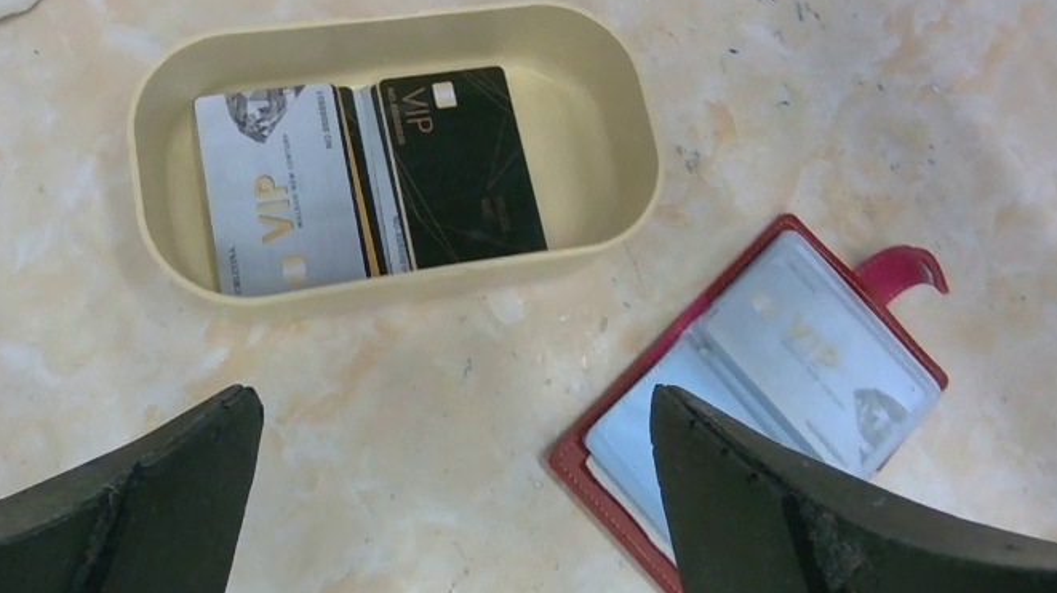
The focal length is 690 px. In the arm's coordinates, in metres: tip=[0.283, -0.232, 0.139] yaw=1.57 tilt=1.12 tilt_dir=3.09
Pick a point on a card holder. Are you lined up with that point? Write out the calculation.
Card holder: pixel (787, 371)
Spot straight below the gripper: (417, 442)
Offset right in the picture ≈ 0.151 m
Offset up in the picture ≈ 0.030 m
Picture right, in the arm's axes = (cos(yaw), sin(yaw)) = (cos(1.57), sin(1.57)) = (0.001, 1.000)
Picture up, in the arm's axes = (-sin(yaw), cos(yaw)) = (-1.000, 0.001)
Move = offset right · picture right + offset up · picture up = 0.151 · (0.001, 1.000) + 0.030 · (-1.000, 0.001) = (-0.030, 0.151) m
New position = tip + move = (0.283, -0.232) + (-0.030, 0.151) = (0.253, -0.081) m
Distance to move = √((-0.030)² + 0.151²) = 0.154 m
Lined up (within 0.02 m)? 0.154 ≥ 0.02, so no
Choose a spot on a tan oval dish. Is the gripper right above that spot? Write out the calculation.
Tan oval dish: pixel (403, 27)
Spot straight below the gripper: (417, 442)
Offset right in the picture ≈ -0.011 m
Offset up in the picture ≈ 0.152 m
Picture right, in the arm's axes = (cos(yaw), sin(yaw)) = (cos(1.57), sin(1.57)) = (0.001, 1.000)
Picture up, in the arm's axes = (-sin(yaw), cos(yaw)) = (-1.000, 0.001)
Move = offset right · picture right + offset up · picture up = -0.011 · (0.001, 1.000) + 0.152 · (-1.000, 0.001) = (-0.152, -0.011) m
New position = tip + move = (0.283, -0.232) + (-0.152, -0.011) = (0.131, -0.243) m
Distance to move = √((-0.152)² + (-0.011)²) = 0.152 m
Lined up (within 0.02 m)? 0.152 ≥ 0.02, so no
